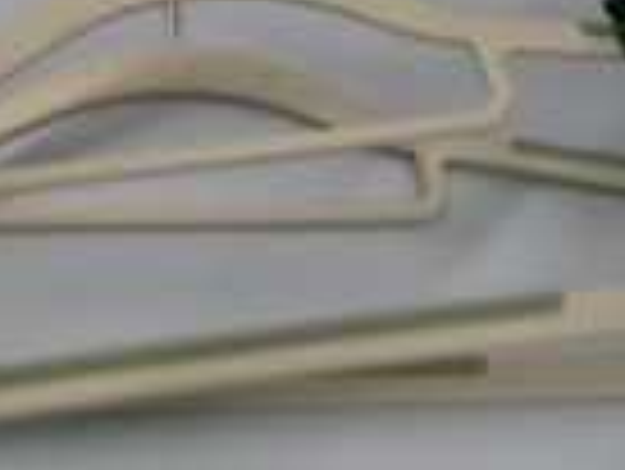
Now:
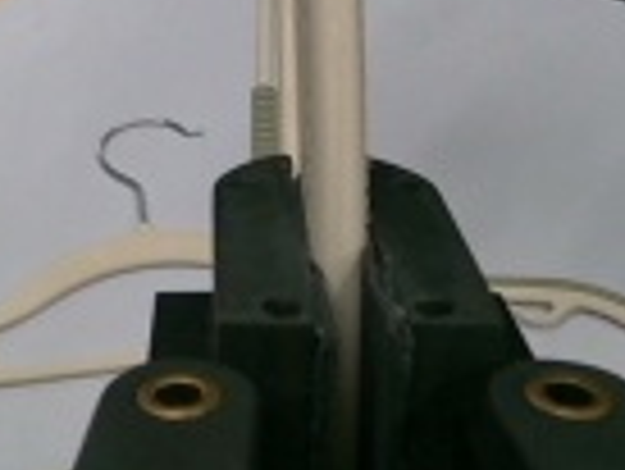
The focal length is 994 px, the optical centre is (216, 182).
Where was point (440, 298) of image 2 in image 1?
on the gripper
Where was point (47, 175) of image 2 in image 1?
out of view
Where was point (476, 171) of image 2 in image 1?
out of view
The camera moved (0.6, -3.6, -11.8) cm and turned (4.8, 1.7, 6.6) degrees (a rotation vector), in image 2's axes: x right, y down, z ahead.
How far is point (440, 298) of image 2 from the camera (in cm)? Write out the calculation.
Match in image 1: it moves with the camera, so can't triangulate
Depth ≈ 8.2 cm
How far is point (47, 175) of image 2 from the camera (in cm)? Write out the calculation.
Match in image 1: out of view, so can't triangulate
Depth ≈ 47.3 cm
